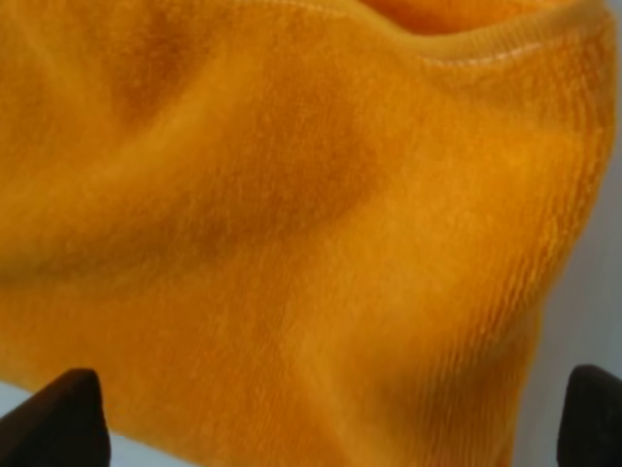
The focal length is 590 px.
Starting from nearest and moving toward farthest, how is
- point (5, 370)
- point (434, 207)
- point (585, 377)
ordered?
point (585, 377), point (434, 207), point (5, 370)

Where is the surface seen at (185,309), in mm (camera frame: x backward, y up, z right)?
(-190, -24, -41)

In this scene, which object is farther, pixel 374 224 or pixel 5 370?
pixel 5 370

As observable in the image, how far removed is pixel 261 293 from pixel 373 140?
59mm

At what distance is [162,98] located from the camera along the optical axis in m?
0.175

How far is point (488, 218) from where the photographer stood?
0.132 meters

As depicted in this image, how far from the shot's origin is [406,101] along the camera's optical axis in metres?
0.150

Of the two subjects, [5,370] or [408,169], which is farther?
[5,370]

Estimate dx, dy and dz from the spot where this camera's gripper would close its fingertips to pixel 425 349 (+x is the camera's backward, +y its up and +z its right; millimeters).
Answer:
(-23, 2, 24)

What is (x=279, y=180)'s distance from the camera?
0.558 ft

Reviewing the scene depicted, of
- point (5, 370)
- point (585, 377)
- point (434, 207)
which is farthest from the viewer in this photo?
point (5, 370)

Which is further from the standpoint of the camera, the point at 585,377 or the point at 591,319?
the point at 591,319

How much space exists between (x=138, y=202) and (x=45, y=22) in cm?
5.8

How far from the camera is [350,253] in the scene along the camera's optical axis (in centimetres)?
16.7

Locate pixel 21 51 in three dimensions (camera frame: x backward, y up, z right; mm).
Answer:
(-184, 57, -90)

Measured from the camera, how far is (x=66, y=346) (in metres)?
0.204

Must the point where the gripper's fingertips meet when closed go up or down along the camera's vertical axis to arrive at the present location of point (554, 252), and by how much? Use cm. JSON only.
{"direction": "up", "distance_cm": 2.6}

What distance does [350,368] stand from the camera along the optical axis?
16.3 centimetres

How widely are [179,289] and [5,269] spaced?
0.062m

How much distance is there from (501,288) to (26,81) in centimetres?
15.5

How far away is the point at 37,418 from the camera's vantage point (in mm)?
92

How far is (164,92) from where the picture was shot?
175 millimetres

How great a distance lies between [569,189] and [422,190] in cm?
3.8

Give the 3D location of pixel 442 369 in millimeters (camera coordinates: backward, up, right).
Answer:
(-141, -32, 31)

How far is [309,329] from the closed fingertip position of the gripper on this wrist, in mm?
57

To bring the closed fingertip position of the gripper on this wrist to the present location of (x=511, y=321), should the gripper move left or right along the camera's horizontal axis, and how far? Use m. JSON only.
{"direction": "right", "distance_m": 0.042}

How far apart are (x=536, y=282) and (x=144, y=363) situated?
0.128m
